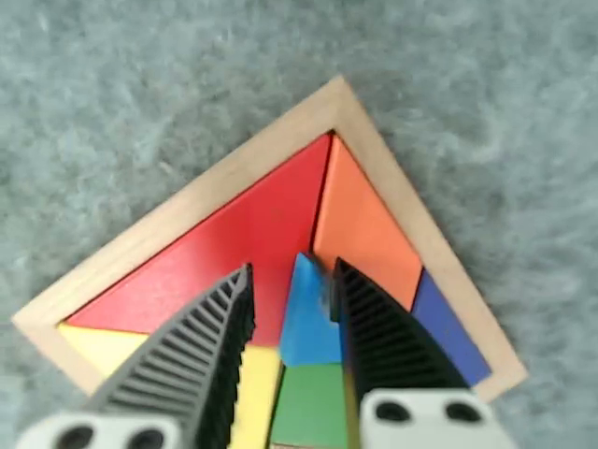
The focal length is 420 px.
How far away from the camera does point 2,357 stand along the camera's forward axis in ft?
0.471

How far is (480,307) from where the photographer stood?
0.137 meters

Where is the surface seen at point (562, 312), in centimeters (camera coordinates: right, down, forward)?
(8.7, 2.8, 13.8)

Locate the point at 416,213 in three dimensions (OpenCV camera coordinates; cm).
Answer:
(3.5, -0.4, 12.5)

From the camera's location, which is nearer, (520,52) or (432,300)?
(520,52)

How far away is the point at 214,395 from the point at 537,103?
113 mm

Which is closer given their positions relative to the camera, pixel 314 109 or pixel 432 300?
pixel 314 109

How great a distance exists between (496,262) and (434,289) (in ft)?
0.069

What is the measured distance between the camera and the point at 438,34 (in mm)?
113

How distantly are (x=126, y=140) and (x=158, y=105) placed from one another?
0.014m

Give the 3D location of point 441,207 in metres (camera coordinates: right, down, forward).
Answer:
(0.043, -0.006, 0.128)

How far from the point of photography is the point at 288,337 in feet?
0.440

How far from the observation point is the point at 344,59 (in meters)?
0.115

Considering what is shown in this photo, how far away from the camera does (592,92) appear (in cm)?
11.7

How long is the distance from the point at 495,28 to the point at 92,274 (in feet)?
0.439

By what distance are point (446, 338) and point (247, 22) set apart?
114mm

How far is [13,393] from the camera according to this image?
0.148m

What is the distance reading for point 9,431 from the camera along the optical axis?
0.153 meters

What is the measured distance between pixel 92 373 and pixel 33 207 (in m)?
0.057

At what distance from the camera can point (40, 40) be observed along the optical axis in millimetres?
114
